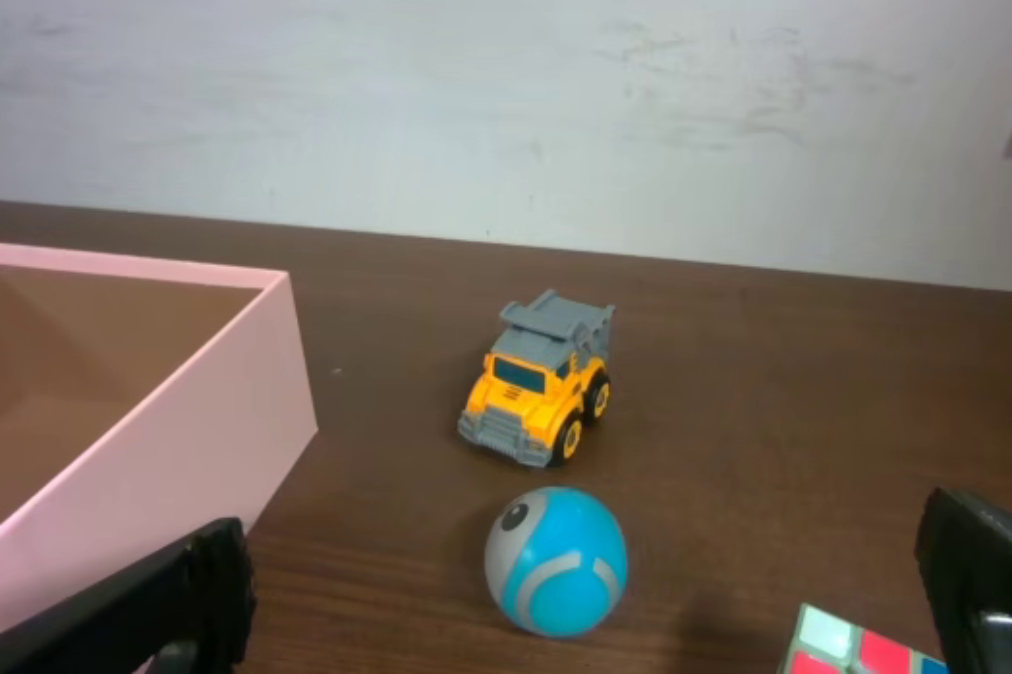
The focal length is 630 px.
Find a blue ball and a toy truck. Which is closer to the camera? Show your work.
Blue ball: at (557, 557), depth ≈ 23.7 cm
Toy truck: at (541, 394), depth ≈ 33.7 cm
Depths: 23.7 < 33.7
Answer: blue ball
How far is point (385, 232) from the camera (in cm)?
63.9
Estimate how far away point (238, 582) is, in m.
0.089
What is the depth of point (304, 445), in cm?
35.8
